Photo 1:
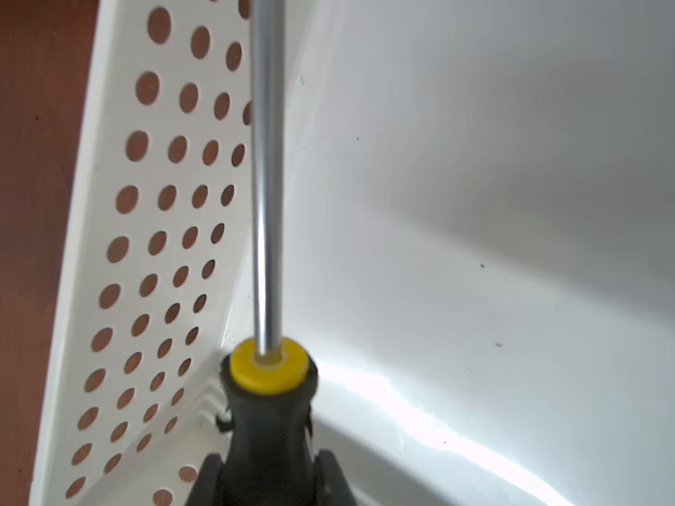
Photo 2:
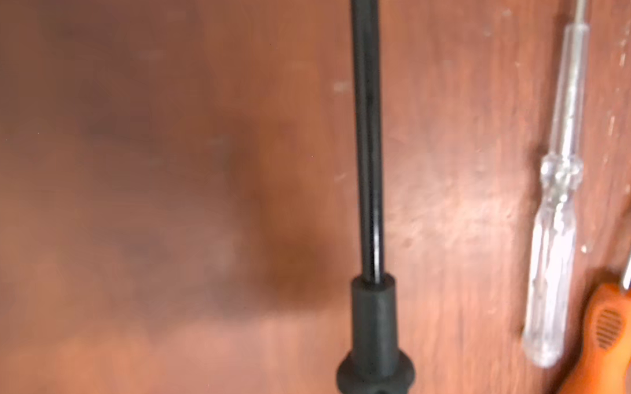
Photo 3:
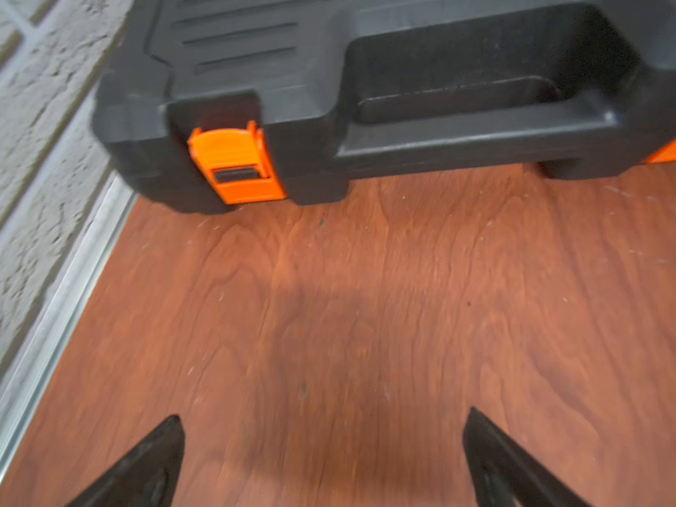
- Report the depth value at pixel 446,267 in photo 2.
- about 13.3 centimetres
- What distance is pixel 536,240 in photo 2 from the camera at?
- about 12.4 centimetres
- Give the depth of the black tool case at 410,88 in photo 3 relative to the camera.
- about 17.0 centimetres
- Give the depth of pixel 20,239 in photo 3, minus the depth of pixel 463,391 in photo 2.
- 4.7 centimetres
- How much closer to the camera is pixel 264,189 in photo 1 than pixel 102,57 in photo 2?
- 4.8 centimetres
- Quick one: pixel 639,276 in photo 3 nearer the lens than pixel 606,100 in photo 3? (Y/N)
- N
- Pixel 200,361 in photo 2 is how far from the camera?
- about 14.4 centimetres
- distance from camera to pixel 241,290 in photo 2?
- about 13.6 centimetres
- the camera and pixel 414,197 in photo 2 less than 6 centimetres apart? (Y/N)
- N
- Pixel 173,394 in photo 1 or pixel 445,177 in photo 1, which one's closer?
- pixel 445,177 in photo 1
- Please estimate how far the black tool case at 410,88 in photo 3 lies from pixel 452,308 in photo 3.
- about 12.1 centimetres
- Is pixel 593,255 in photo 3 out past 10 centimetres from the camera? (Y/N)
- Y
